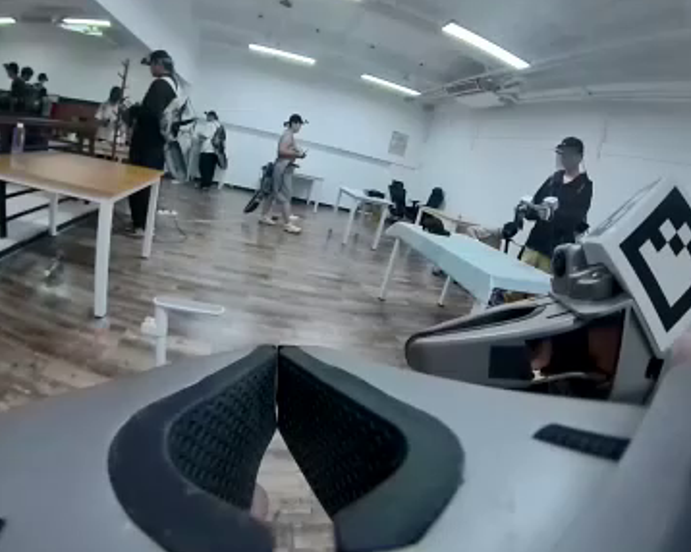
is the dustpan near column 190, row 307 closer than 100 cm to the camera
yes
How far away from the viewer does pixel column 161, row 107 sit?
about 190 cm
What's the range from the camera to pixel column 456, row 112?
about 569 cm
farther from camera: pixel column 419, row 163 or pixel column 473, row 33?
pixel column 419, row 163
